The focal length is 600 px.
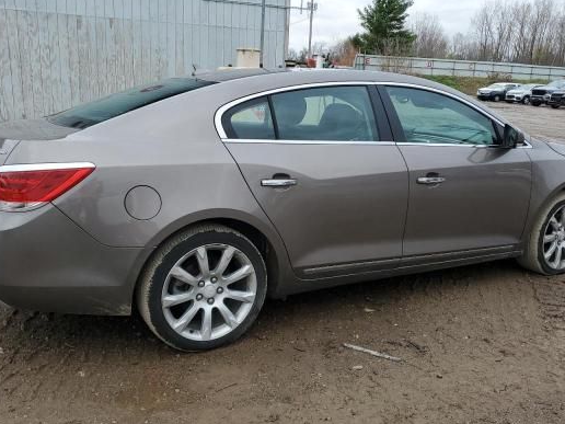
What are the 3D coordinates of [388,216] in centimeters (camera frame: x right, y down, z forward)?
(66, 3, 372)

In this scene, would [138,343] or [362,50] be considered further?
[362,50]

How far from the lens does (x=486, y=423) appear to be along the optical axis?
9.05 ft

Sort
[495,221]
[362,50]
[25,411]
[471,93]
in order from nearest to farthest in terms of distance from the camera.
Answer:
[25,411]
[495,221]
[471,93]
[362,50]

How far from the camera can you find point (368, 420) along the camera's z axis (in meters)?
2.77

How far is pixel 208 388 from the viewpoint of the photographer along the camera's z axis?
3.01 m

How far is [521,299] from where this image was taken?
13.9 ft

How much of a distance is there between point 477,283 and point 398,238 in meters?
1.09

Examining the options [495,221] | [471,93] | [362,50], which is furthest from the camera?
[362,50]

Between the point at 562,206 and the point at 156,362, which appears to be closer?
the point at 156,362

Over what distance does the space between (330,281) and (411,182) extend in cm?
80

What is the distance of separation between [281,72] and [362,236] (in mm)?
1124

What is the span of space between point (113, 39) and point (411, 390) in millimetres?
11448

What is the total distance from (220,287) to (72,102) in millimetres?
10650

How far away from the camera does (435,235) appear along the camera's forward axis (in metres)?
3.96

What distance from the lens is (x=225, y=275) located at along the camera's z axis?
331 cm

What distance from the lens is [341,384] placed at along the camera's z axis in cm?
308

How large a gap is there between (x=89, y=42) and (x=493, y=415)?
1182 cm

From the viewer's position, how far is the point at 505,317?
12.9 ft

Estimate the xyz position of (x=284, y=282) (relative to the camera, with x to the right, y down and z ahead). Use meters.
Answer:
(0.01, 0.41, 3.51)

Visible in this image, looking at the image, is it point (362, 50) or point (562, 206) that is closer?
point (562, 206)

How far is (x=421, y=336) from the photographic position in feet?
11.9

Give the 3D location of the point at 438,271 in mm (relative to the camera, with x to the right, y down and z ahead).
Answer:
(1237, 469, 4743)
